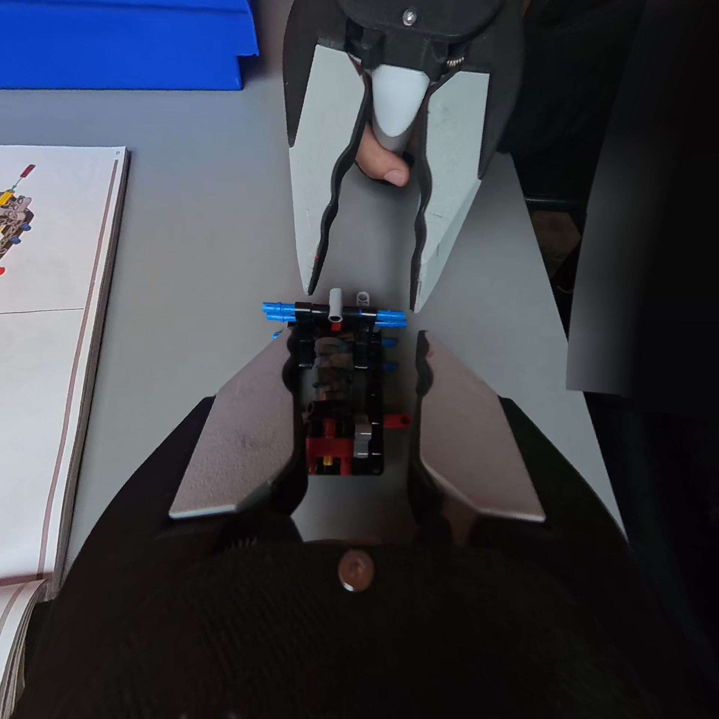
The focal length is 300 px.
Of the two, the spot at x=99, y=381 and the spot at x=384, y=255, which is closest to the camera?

spot at x=99, y=381

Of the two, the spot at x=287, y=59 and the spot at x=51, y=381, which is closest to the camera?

spot at x=287, y=59

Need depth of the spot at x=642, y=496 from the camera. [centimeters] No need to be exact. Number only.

17

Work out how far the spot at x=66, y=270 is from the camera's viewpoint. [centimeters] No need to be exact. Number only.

18

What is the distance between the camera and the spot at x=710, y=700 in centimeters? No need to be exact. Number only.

17

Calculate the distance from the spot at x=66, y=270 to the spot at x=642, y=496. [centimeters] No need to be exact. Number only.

36

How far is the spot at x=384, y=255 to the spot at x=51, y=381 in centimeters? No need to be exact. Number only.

20

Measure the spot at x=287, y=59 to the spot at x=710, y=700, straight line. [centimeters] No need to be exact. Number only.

39

